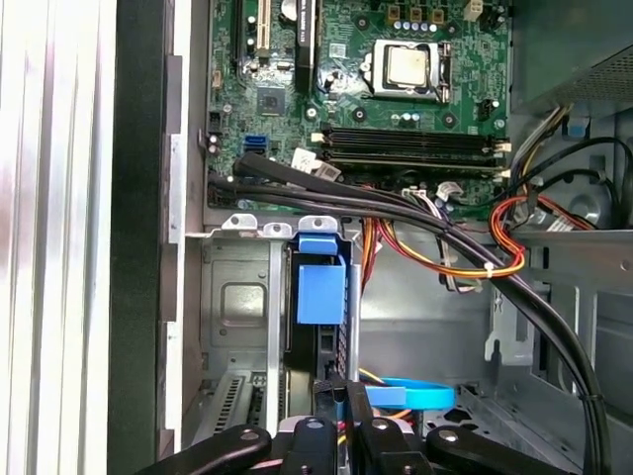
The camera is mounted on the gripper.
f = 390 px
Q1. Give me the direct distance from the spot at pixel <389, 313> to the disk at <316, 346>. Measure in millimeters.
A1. It comes to 170 millimeters.

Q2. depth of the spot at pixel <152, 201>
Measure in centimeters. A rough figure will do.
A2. 15 centimeters from the camera.

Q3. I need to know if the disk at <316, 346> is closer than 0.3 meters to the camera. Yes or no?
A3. yes

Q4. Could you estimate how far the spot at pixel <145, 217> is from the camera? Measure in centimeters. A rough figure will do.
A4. Roughly 15 centimeters from the viewpoint.

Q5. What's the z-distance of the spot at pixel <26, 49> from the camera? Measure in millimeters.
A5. Around 313 millimeters.

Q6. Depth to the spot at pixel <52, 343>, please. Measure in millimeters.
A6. The camera is 317 millimeters from the spot at pixel <52, 343>.

